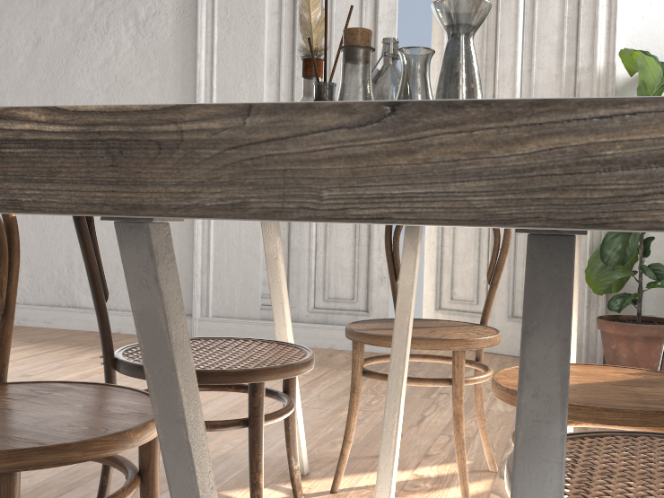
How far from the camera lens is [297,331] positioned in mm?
4655

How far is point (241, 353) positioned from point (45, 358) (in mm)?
2650

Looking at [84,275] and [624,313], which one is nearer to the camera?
[624,313]

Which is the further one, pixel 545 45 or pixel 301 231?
pixel 301 231

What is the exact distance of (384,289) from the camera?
454 centimetres

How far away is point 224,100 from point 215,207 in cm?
470

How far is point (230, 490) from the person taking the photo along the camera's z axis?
2.18m

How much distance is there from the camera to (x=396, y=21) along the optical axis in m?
4.47

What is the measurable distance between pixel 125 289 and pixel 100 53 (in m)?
1.48

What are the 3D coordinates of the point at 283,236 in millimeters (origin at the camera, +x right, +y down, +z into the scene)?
(-284, -74, 4737)

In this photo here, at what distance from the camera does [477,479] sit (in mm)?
2311

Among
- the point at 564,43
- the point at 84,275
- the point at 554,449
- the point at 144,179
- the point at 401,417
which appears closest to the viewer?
the point at 144,179

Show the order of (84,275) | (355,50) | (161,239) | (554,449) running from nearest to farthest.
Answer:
(554,449)
(161,239)
(355,50)
(84,275)

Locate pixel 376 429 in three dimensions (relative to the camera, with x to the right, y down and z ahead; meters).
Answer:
(0.16, 0.65, 2.85)

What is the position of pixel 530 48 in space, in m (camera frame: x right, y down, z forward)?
(1.10, -1.12, 4.41)

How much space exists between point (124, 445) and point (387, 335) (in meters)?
1.09

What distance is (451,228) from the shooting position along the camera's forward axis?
475cm

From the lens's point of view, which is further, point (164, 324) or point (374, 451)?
point (374, 451)

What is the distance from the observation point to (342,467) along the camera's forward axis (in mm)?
2169

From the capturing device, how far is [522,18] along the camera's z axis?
4.43 metres

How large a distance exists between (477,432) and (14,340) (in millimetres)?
2976

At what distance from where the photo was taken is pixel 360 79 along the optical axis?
3.28 ft

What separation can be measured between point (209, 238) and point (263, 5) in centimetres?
141
